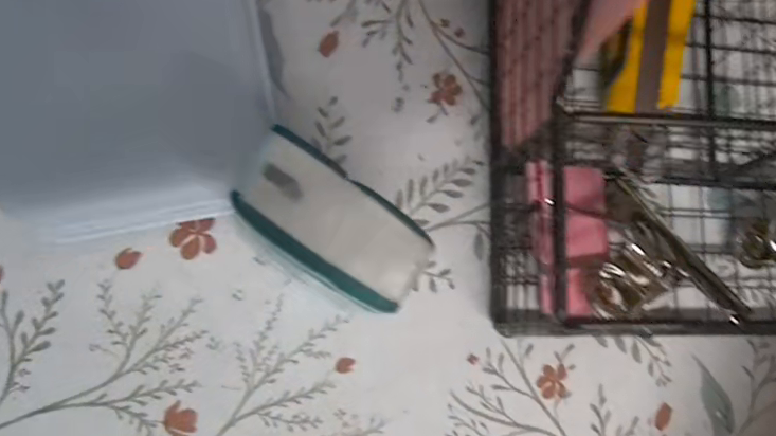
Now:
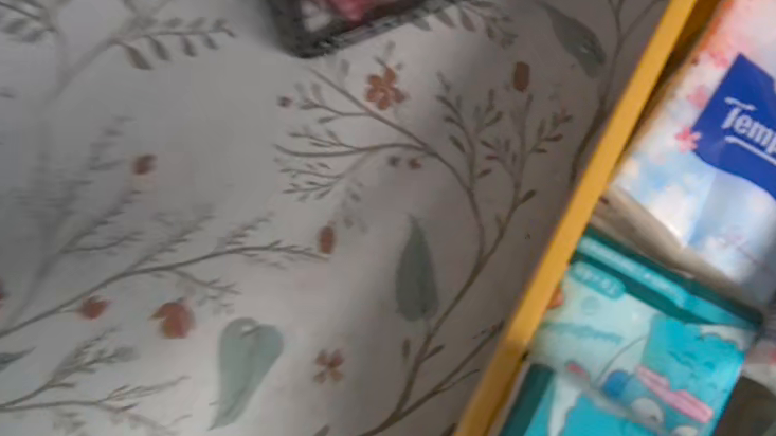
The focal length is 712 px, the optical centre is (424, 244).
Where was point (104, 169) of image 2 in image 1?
[312, 356]
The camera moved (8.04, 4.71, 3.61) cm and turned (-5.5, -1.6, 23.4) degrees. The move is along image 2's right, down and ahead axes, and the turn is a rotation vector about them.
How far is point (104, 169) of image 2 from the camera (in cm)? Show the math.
Match in image 1: (312, 356)
Lens distortion: small
Without the rotation = (312, 356) rotated by (5.5, 1.6, -23.4) degrees = (372, 319)
Disparity in x = 372 − 104 = 268 px
Pixels from centre = 372 − 424 = -52 px
Depth = (focal length × move right − pixels from centre × move ahead) / disparity = (712 × 8.04 − (-52) × 3.61) / 268 = (5724.48 − (-187.72)) / 268 = 5912.2 / 268 = 22.1 cm
